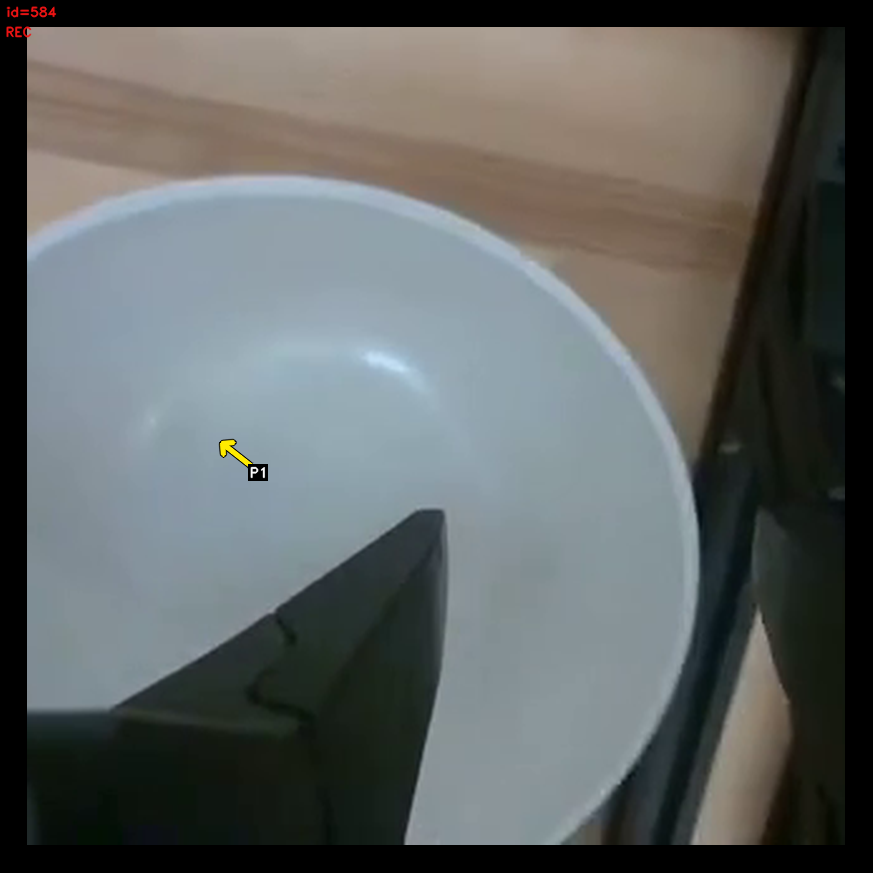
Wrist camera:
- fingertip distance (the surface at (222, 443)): 12.0 cm
